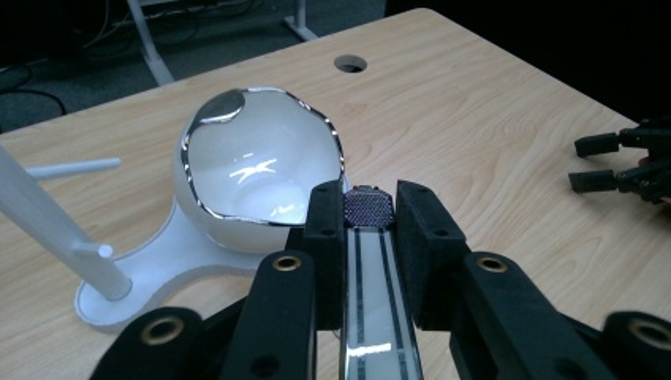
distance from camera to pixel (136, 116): 407 mm
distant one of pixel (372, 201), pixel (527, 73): Pixel (527, 73)
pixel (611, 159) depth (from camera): 419 mm
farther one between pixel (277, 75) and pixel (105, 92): Pixel (105, 92)
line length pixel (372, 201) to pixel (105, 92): 1736 mm
